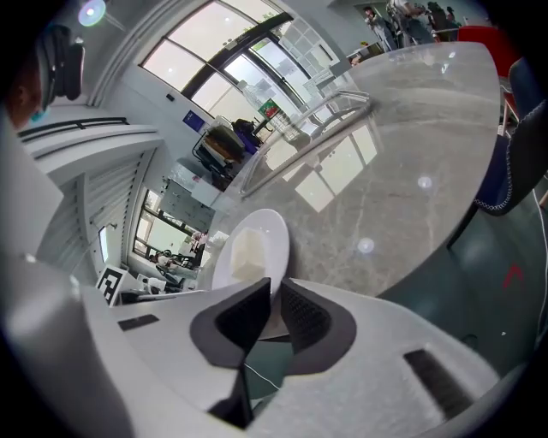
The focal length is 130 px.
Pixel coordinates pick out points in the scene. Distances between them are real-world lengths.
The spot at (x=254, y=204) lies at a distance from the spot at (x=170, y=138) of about 11.4 feet.
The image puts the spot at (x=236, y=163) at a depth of 9.0 feet.
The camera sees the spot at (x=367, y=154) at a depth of 0.4 feet.
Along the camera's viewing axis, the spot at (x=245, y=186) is 1.2 feet out.
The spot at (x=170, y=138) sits 7.2 feet from the camera.
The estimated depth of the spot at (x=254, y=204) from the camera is 0.8 feet.
